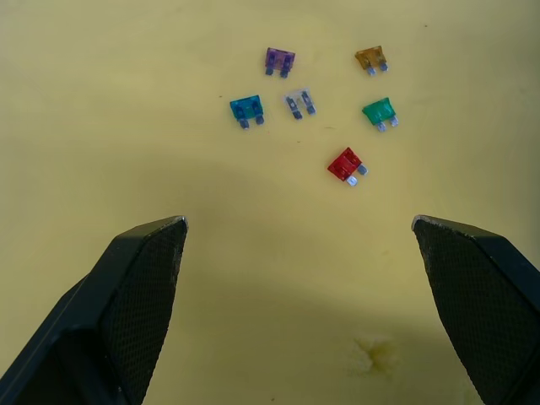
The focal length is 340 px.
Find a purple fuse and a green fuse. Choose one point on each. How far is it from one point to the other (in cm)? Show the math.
Purple fuse: at (278, 59), depth ≈ 21.8 cm
Green fuse: at (380, 111), depth ≈ 20.8 cm
Gap in the image plane ≈ 7.3 cm
Depth gap = 21.8 - 20.8 = 1.0 cm
Total distance = sqrt(gap in the image plane^2 + depth gap^2) = sqrt(7.3^2 + 1.0^2) = 7.4 cm
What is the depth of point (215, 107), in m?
0.213
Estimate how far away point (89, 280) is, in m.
0.064
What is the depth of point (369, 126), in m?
0.213
